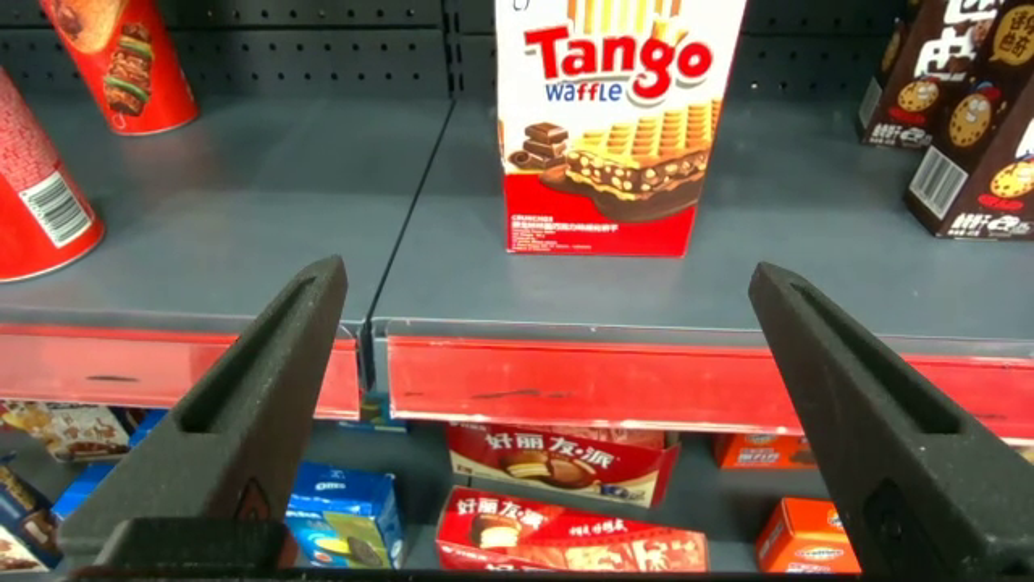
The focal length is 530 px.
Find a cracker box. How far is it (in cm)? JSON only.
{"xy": [611, 63], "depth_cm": 22.9}
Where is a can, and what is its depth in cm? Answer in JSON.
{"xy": [113, 33], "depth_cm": 39.1}
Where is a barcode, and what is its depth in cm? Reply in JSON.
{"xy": [52, 202], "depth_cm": 28.6}
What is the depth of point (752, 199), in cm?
33.6
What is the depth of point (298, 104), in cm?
48.1
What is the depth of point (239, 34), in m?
0.474
